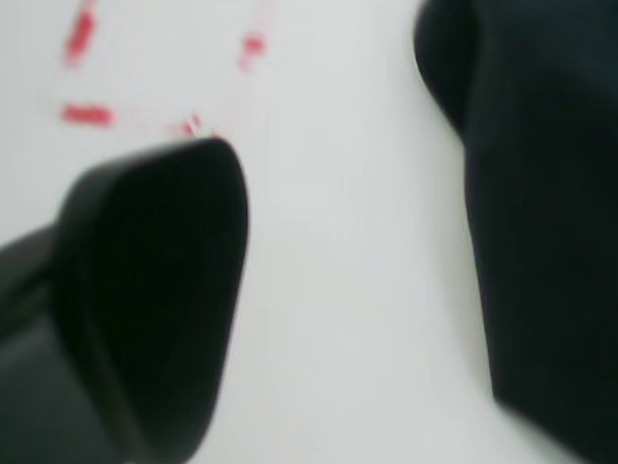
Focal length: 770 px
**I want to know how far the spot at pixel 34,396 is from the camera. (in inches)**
Roughly 3.1 in

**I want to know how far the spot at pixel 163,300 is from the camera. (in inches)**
Roughly 3.6 in

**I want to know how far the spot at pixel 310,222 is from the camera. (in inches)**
Roughly 10.7 in

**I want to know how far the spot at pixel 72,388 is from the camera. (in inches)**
Roughly 3.3 in

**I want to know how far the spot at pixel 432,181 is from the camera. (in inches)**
Roughly 10.2 in

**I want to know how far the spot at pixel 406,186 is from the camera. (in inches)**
Roughly 10.3 in

